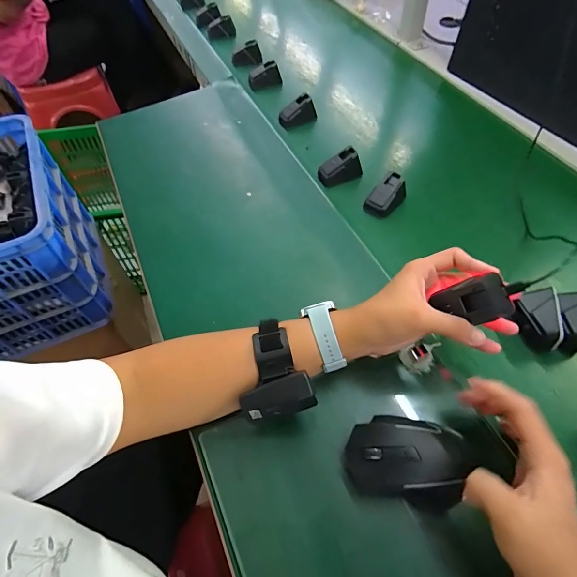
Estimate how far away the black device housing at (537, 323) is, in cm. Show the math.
Edges: (538, 289), (538, 353)
Actual size ≈ 7.5 cm
Size in the image = 353 - 289 = 64 px
Focal length ≈ 370 px
Depth = focal length · actual size / size in the image = 370 · 7.5 / 64 = 43.4 cm
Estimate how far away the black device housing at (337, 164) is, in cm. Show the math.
Edges: (317, 175), (359, 160)
Actual size ≈ 7.2 cm
Size in the image = √((359 - 317)² + (175 - 160)²) = 45 px
Depth = focal length · actual size / size in the image = 370 · 7.2 / 45 = 59.2 cm
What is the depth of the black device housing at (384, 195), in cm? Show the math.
Edges: (366, 212), (403, 179)
Actual size ≈ 7.5 cm
Size in the image = √((403 - 366)² + (212 - 179)²) = 50 px
Depth = focal length · actual size / size in the image = 370 · 7.5 / 50 = 55.5 cm
